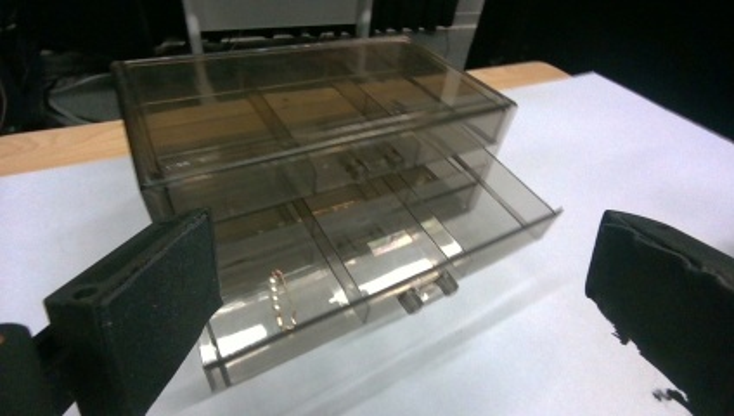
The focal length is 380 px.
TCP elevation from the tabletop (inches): 5
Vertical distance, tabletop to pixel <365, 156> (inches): 4
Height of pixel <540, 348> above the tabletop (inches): 0
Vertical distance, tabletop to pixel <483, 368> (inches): 0
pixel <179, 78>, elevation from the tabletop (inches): 4
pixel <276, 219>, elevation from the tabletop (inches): 2
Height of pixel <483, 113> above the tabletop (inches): 4
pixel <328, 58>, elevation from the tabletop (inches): 4
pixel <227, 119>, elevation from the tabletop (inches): 3
